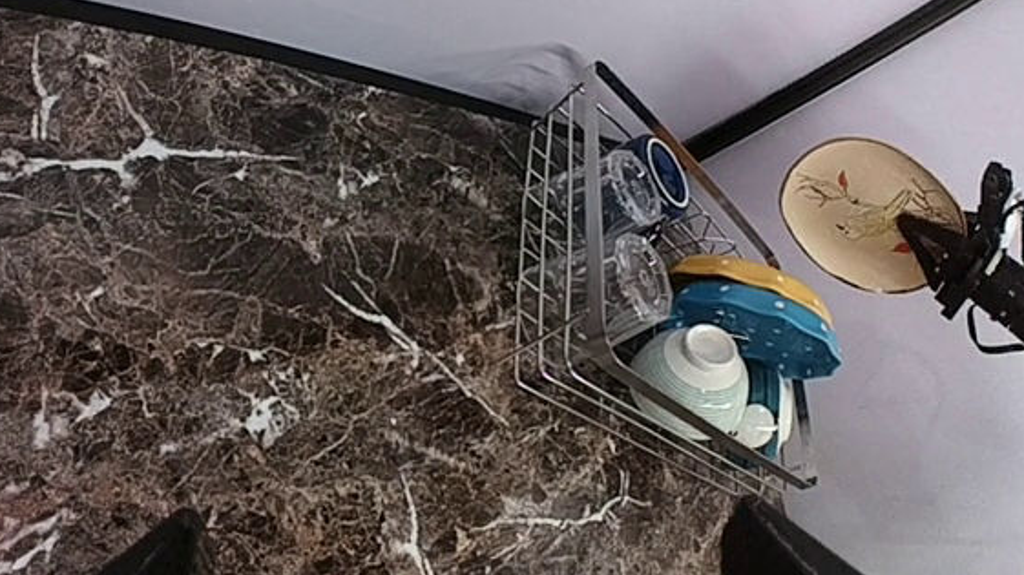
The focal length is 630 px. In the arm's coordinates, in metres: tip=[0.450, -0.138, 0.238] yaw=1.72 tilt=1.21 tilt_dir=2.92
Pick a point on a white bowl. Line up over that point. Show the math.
White bowl: pixel (692, 365)
Spot straight below the gripper: (123, 557)
Error right in the picture ≈ 0.373 m
Error up in the picture ≈ 0.172 m
Picture right, in the arm's axes = (cos(yaw), sin(yaw)) = (cos(1.72), sin(1.72)) = (-0.149, 0.989)
Picture up, in the arm's axes = (-sin(yaw), cos(yaw)) = (-0.989, -0.149)
Move = error right × picture right + error up × picture up = 0.373 × (-0.149, 0.989) + 0.172 × (-0.989, -0.149) = (-0.226, 0.343) m
Target = tip + move = (0.450, -0.138) + (-0.226, 0.343) = (0.224, 0.205) m
Distance to move = √((-0.226)² + 0.343²) = 0.411 m
Lined up already (within 0.02 m)? 0.411 ≥ 0.02, so no
